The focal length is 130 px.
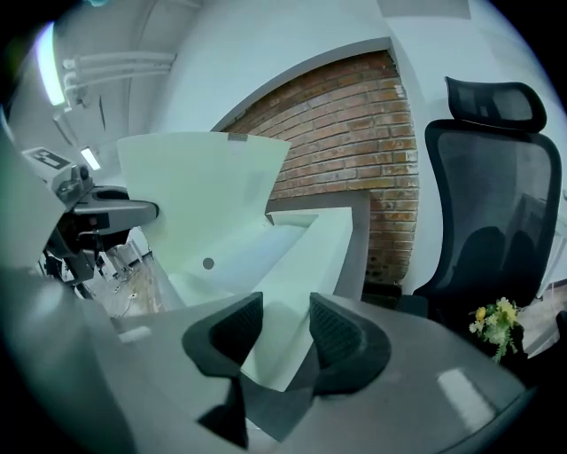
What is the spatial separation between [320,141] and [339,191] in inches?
11.79

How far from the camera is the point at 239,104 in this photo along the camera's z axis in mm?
641

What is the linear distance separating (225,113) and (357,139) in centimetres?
85.0

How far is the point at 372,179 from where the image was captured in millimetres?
586

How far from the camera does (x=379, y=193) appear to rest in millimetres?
594

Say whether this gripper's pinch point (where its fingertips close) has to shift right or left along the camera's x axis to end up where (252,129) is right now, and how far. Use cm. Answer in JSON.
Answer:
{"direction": "left", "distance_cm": 21.5}

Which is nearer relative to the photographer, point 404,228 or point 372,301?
point 404,228

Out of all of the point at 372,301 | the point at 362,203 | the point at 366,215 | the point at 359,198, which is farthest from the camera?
the point at 372,301

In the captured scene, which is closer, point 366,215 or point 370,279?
point 366,215

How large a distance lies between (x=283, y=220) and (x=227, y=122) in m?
0.985

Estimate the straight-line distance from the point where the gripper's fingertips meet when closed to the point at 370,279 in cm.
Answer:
101.2

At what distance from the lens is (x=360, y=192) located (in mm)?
592

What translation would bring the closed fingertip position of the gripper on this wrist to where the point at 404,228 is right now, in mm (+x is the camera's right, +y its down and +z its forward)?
(665, -42, 473)

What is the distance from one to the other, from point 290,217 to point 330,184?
0.478 meters

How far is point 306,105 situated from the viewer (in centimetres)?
57.8

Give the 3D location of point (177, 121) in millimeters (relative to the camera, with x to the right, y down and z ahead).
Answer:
(-1208, -1194, 1050)

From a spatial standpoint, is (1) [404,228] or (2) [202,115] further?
(2) [202,115]

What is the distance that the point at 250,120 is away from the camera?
0.788 metres

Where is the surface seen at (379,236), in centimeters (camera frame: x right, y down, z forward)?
(56.1, 5.9, 67.9)

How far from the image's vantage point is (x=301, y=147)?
71.1 centimetres

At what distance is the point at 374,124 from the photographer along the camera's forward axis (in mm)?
464

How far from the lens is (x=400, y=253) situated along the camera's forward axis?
64.0cm

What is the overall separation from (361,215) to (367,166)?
37.0cm

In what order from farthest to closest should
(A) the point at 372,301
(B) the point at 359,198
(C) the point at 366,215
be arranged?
(A) the point at 372,301 > (B) the point at 359,198 > (C) the point at 366,215

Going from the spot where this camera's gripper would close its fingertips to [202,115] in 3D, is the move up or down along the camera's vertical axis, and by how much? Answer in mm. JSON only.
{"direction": "up", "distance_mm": 977}

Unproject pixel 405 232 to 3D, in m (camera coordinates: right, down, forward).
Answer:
(0.672, 0.036, 0.584)

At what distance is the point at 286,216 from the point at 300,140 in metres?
0.568
